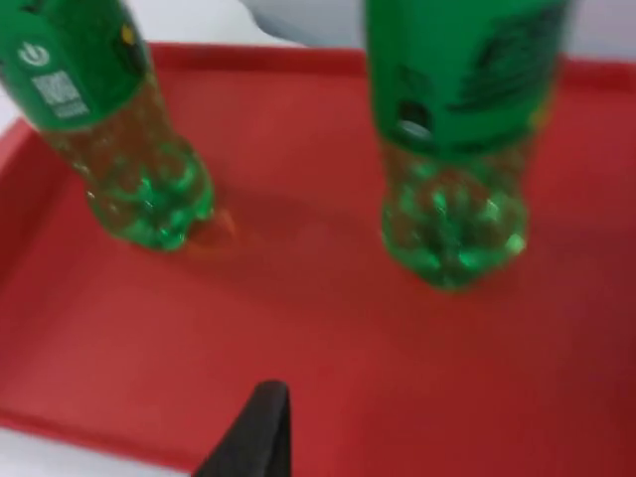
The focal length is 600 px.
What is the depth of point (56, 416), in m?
0.280
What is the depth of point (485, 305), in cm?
27.8
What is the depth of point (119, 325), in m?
0.304
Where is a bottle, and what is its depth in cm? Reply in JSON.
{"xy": [78, 72], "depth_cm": 22.5}
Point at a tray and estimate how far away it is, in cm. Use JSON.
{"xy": [135, 352], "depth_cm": 29.4}
